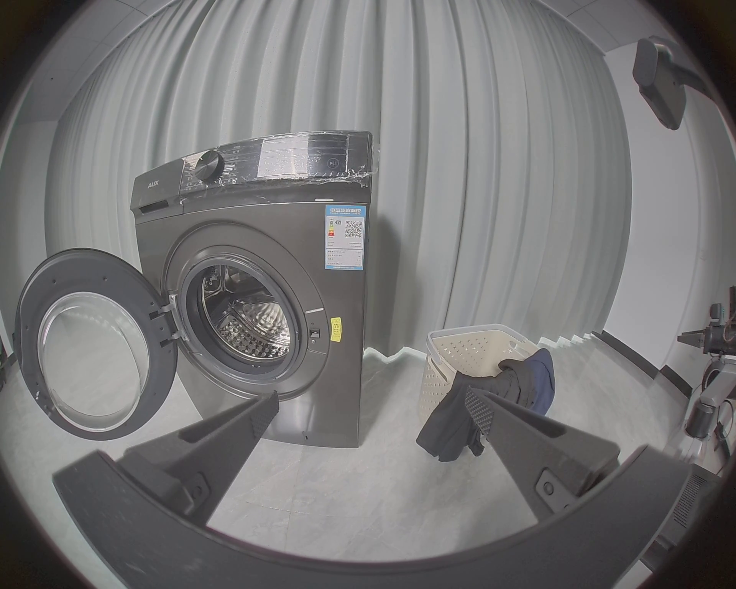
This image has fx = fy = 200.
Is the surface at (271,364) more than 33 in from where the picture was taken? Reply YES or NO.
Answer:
NO
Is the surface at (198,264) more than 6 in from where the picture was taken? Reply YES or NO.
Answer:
YES
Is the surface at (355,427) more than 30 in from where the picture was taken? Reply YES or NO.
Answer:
NO
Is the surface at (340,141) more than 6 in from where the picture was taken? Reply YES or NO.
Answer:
YES
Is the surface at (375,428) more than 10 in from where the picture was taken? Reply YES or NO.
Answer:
YES
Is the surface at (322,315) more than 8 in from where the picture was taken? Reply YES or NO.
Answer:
YES
